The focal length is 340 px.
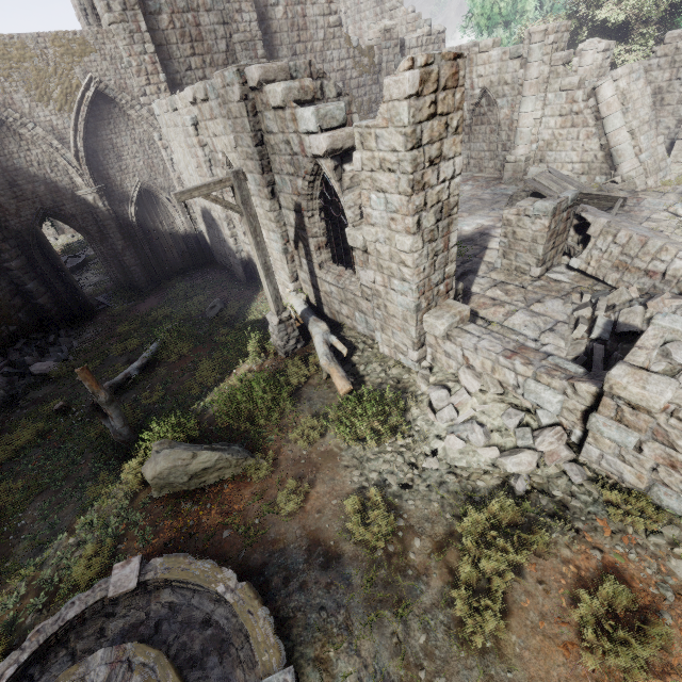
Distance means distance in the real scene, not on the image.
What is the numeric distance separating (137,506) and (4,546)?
8.50 ft

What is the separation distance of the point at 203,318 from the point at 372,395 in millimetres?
8664

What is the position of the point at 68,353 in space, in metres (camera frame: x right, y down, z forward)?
(-10.47, 0.47, 13.12)

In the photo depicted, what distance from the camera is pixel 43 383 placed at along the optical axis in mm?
11523

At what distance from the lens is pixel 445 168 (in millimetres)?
5902

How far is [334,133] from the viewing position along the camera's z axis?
7.11 m

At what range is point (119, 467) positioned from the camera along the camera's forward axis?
7.45m

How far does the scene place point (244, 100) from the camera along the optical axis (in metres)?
8.34

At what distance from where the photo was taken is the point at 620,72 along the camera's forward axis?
1311cm

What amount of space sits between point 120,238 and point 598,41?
25.7 m

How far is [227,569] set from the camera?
4.77 metres

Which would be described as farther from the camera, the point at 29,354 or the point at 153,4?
the point at 153,4

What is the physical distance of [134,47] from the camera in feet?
45.6

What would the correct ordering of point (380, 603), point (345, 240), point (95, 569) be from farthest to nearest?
point (345, 240)
point (95, 569)
point (380, 603)

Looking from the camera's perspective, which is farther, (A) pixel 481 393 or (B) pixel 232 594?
(A) pixel 481 393

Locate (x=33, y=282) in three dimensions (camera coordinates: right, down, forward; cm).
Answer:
(-1266, -239, 1404)

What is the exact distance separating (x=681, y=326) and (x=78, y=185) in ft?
64.2

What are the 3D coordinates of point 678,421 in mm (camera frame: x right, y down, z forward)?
(4037, 963, 4082)

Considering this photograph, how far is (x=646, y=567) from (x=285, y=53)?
23071 millimetres

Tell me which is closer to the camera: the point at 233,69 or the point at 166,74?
the point at 233,69

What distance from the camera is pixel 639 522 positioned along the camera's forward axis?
463cm

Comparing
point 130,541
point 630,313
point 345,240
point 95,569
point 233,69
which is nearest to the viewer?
point 95,569

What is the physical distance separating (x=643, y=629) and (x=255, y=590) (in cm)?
456
